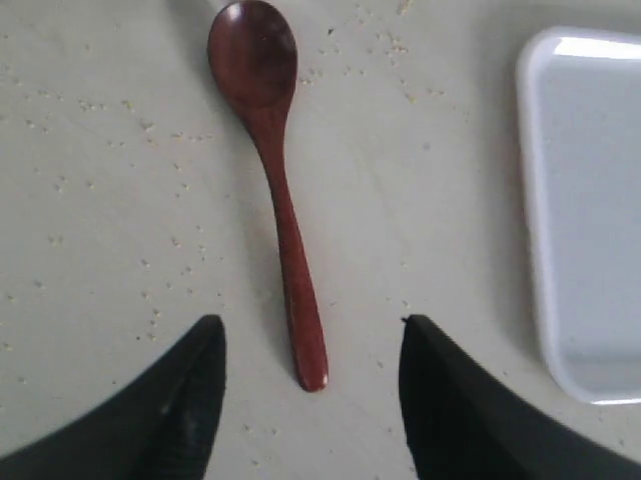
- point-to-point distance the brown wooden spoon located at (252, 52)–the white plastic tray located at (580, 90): 19 cm
